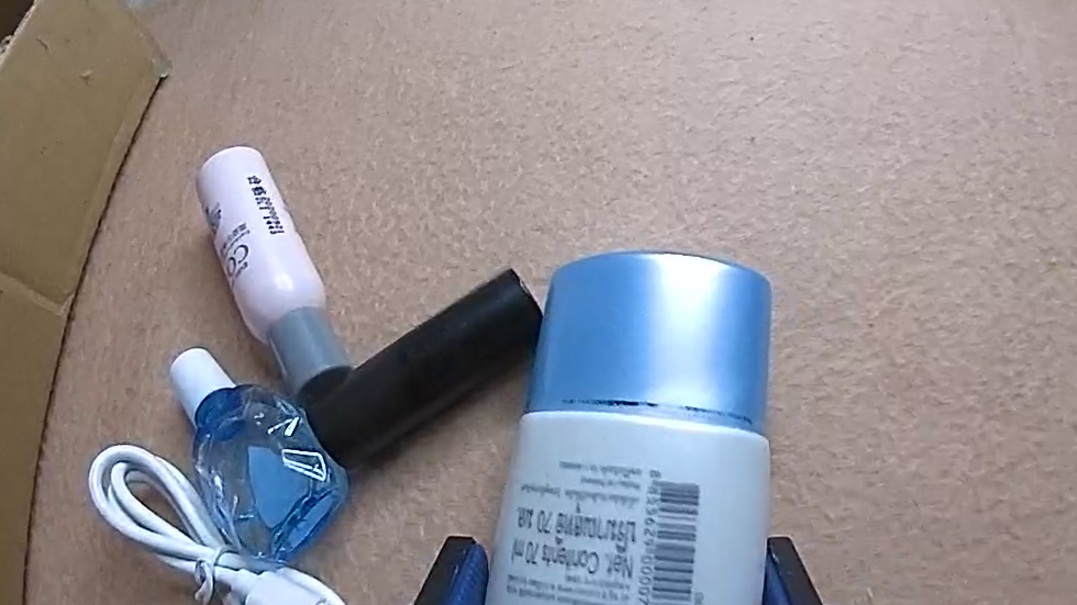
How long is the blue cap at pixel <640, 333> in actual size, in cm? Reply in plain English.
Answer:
At full length, the blue cap at pixel <640, 333> measures close to 3.9 centimeters.
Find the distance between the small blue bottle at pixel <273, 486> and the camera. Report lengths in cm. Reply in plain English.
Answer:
The depth of the small blue bottle at pixel <273, 486> is 12.6 centimeters.
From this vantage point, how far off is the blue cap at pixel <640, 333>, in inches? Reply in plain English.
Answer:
From where the picture was taken, the blue cap at pixel <640, 333> is about 4.2 inches away.
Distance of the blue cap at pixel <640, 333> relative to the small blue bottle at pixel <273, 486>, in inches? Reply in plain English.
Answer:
The vector from the small blue bottle at pixel <273, 486> to the blue cap at pixel <640, 333> has a length of 3.2 inches.
